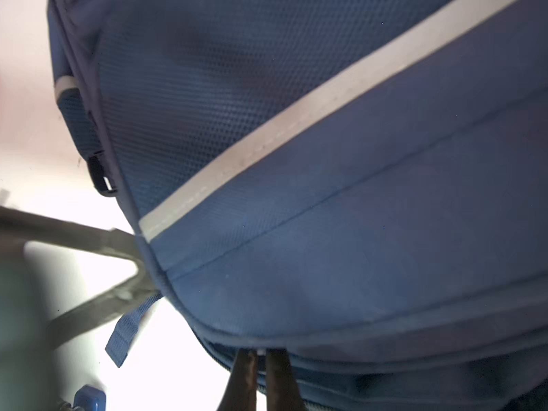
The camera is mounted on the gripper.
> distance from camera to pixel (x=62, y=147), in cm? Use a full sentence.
From where the picture was taken, pixel (x=62, y=147) is about 26.0 centimeters away.
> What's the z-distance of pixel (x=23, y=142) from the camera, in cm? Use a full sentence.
In camera coordinates, pixel (x=23, y=142) has a depth of 27.8 centimeters.
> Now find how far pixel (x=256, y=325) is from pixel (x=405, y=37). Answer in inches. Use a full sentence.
The distance from pixel (x=405, y=37) to pixel (x=256, y=325) is 3.4 inches.
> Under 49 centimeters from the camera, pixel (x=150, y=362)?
yes
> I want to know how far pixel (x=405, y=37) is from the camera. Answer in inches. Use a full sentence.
Looking through the camera, pixel (x=405, y=37) is about 2.1 inches away.
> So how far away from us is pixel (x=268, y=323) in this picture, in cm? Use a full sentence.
Pixel (x=268, y=323) appears at a camera distance of 7.8 centimeters.
